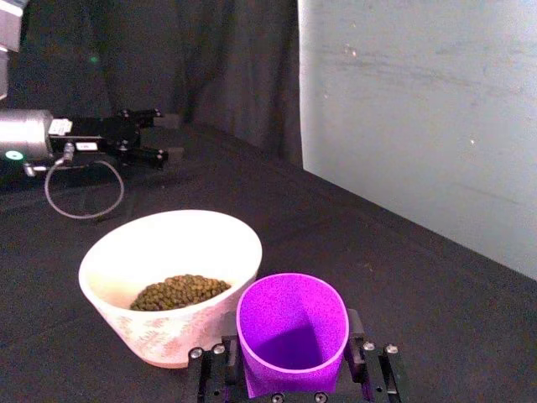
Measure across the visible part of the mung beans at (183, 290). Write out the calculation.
True size ≈ 8.1 cm
Edge pixels: (135, 299), (227, 283)
Apparent size = √((227 − 135)² + (299 − 283)²) = 93 px
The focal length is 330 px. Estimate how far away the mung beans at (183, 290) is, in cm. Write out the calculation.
Distance from the camera = focal length × true size ÷ apparent size = 330 × 8.1 ÷ 93 = 28.7 cm
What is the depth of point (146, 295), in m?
0.292
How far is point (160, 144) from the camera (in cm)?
75.3
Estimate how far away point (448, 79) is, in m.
0.628
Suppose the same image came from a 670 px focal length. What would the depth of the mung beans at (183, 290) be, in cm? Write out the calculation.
Distance from the camera = focal length × true size ÷ apparent size = 670 × 8.1 ÷ 93 = 58.4 cm
